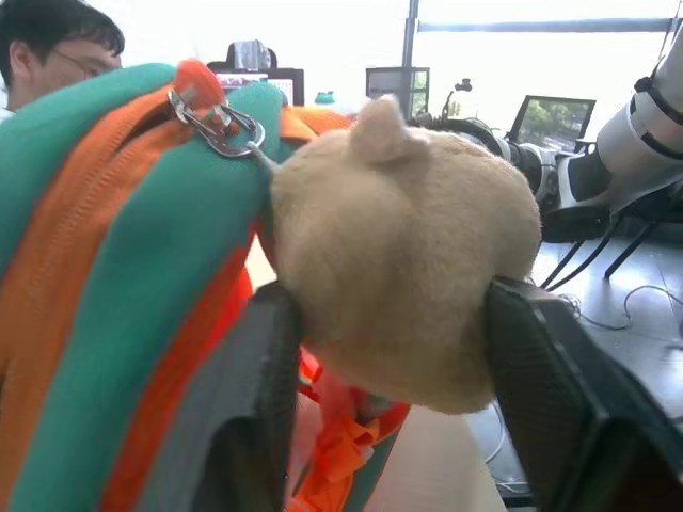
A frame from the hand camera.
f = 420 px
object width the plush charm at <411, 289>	5 cm
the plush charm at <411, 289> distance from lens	9 cm
